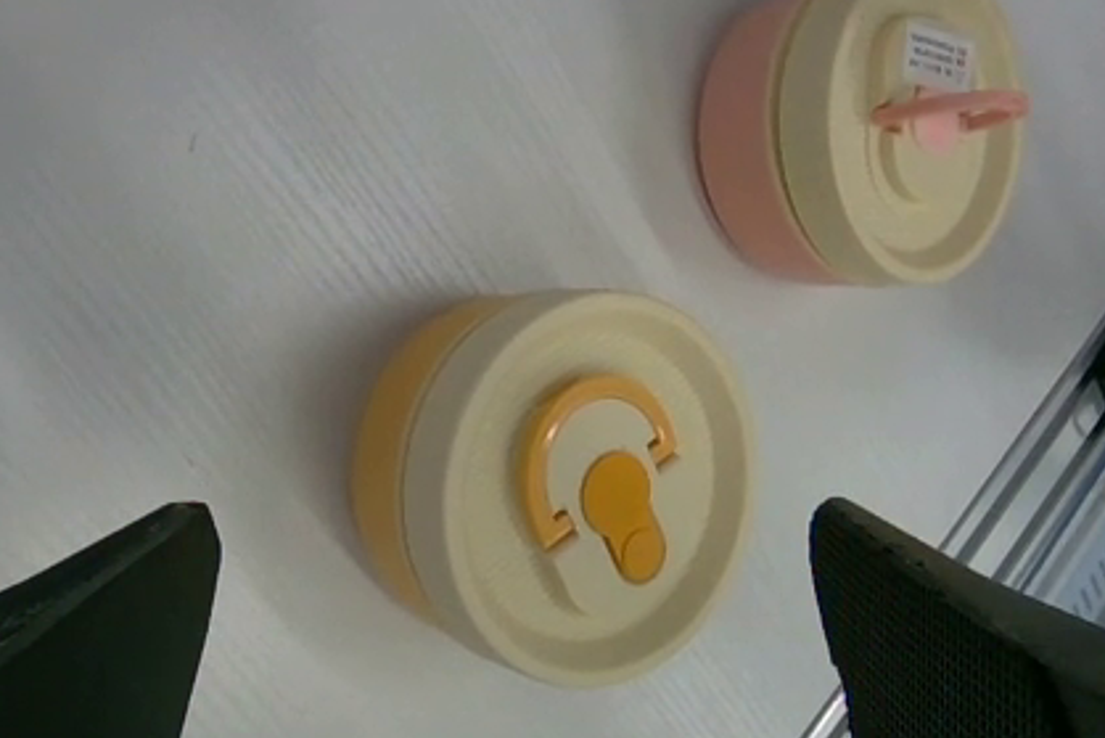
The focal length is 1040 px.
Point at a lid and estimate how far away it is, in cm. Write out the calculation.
Pixel: (580, 448)
Opposite edges: (577, 294), (577, 683)
Span in pixels = 683 - 294 = 389 px
Physical span ~ 11.0 cm
Depth = focal length * physical span / span in pixels = 1040 * 11.0 / 389 = 29.4 cm
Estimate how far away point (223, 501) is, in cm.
30.1
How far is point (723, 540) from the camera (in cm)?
32.5
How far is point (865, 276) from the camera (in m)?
0.37
